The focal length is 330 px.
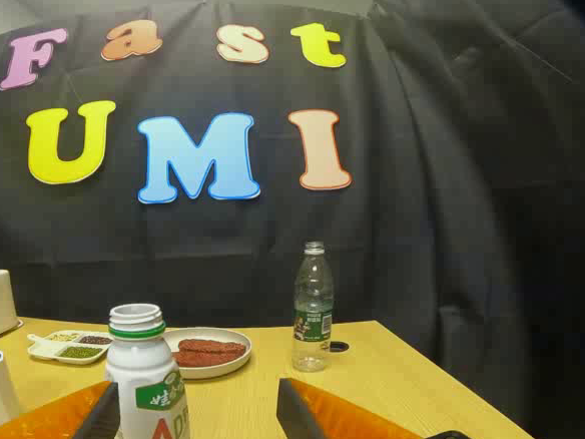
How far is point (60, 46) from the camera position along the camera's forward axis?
2.610ft

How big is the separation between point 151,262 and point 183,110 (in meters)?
0.494

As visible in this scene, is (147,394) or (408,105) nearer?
(147,394)

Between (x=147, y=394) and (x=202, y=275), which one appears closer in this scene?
(x=147, y=394)

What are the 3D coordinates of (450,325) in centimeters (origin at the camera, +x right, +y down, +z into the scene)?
(46.3, 30.8, 80.4)

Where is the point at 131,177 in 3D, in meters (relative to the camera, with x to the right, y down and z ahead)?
(-0.420, -0.138, 0.797)

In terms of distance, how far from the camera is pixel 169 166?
822 mm

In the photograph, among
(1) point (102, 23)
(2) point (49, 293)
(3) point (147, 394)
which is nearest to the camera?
(3) point (147, 394)

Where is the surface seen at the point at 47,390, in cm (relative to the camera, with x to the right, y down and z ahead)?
(-29.7, 24.7, 27.3)

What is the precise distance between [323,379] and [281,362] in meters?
0.090

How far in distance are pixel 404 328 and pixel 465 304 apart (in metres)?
0.198

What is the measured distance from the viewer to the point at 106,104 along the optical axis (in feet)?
2.645

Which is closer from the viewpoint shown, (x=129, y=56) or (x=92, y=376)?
(x=92, y=376)

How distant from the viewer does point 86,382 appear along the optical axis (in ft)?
1.049

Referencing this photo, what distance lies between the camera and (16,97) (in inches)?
29.35

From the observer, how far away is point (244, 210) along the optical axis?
84.6 cm

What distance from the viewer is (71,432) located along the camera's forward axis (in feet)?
0.218

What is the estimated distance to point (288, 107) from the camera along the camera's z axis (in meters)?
0.909

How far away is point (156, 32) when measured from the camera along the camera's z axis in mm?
866

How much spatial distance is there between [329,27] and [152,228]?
0.990 meters

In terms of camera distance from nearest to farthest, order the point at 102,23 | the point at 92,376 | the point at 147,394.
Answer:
the point at 147,394 → the point at 92,376 → the point at 102,23

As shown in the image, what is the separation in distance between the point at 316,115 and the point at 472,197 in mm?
527
